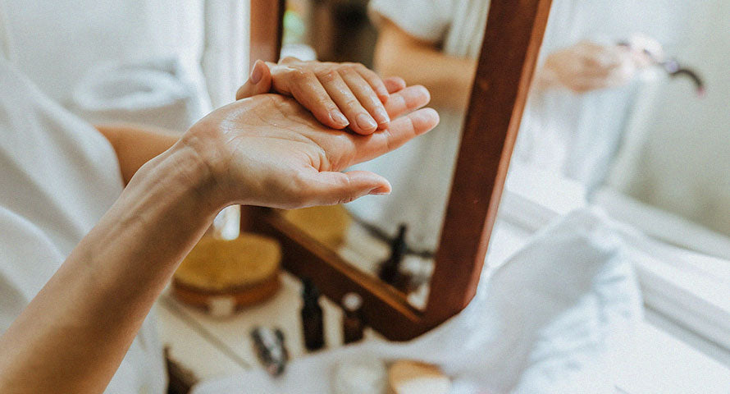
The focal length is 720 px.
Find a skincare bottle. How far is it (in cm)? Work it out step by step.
Location: (312, 317)
Endpoints: (307, 278), (315, 350)
Apparent size = sqrt((315 - 307)^2 + (350 - 278)^2) = 72 px
Physical size ≈ 9.0 cm
Distance = focal length * physical size / apparent size = 720 * 9.0 / 72 = 90.0 cm
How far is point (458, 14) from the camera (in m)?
0.748
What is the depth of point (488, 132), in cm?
70.6
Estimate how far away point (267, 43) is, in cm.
87.7
